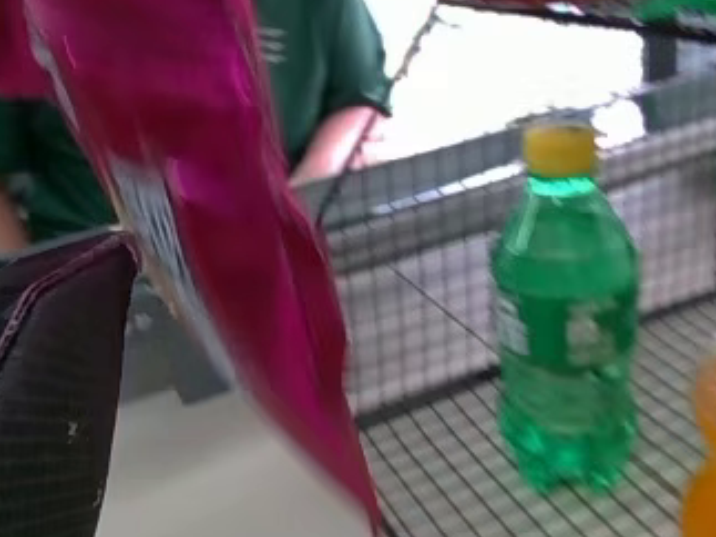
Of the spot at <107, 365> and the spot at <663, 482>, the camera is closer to the spot at <107, 365>.
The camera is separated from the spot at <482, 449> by 412 mm.
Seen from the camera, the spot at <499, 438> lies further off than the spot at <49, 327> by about 343 mm.
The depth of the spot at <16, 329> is 71 mm.
